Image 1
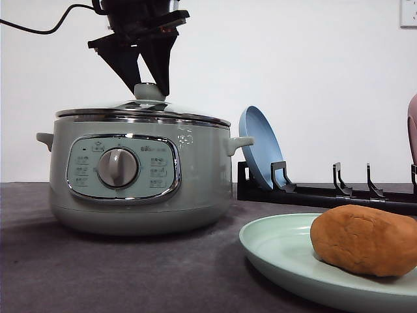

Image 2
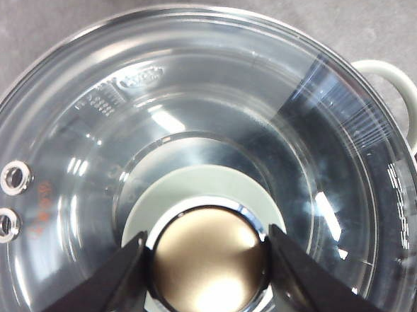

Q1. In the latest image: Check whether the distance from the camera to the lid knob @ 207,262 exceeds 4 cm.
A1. Yes.

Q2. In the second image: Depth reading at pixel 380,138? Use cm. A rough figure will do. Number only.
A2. 19

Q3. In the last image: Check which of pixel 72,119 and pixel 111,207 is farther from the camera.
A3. pixel 111,207

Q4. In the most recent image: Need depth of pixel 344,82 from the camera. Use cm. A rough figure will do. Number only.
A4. 19

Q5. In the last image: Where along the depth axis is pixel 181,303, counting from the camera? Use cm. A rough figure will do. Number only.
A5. 8

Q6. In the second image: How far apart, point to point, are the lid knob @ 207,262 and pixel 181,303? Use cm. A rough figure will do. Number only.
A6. 2

